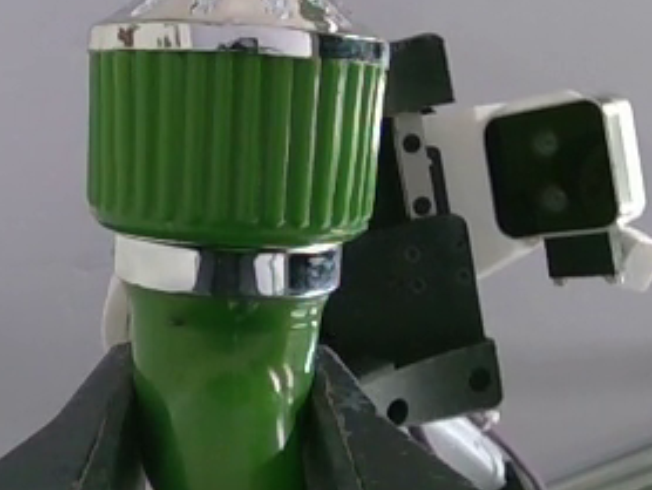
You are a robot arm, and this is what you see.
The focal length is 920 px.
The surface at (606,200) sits 29.2 cm from the camera.
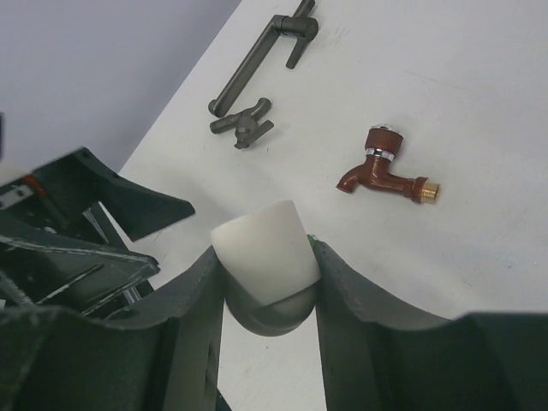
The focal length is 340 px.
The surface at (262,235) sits 11.4 cm from the camera.
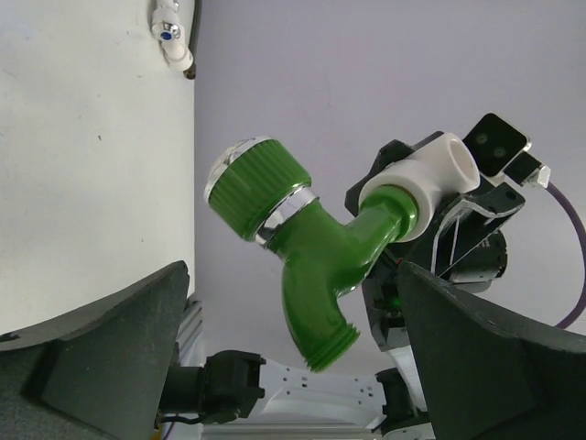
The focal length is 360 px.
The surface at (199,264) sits 80.5 cm from the camera.
